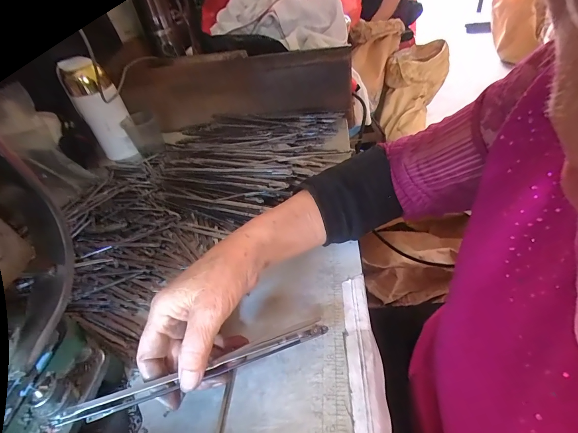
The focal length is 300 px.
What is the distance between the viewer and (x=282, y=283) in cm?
31.0

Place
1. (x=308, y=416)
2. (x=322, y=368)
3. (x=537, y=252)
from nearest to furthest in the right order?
(x=537, y=252) < (x=308, y=416) < (x=322, y=368)

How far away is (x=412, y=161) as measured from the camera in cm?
30.0

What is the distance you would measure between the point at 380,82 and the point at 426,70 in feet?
0.811

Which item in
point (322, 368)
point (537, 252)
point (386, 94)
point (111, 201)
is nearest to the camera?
point (537, 252)

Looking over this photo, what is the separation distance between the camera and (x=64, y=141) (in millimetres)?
491

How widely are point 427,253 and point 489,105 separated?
0.324 metres

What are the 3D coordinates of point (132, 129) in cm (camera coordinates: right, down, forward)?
(-26.9, -15.0, 52.4)

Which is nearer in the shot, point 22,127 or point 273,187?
point 273,187

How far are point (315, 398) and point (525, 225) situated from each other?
0.624ft

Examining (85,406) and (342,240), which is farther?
(342,240)

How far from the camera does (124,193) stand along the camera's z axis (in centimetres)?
43.5

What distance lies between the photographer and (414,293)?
58.9 centimetres

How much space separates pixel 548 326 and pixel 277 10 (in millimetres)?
686

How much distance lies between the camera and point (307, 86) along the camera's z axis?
1.844 ft

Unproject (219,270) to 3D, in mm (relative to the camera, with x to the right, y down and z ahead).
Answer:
(-52, 41, 229)

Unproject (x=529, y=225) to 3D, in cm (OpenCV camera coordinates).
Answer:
(15.3, 0.5, 19.4)

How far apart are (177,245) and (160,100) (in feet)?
1.103

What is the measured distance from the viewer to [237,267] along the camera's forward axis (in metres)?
0.234

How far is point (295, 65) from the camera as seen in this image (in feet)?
1.706

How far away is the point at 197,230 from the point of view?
1.238 feet

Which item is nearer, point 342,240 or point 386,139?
point 342,240

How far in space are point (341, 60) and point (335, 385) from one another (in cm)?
52.1
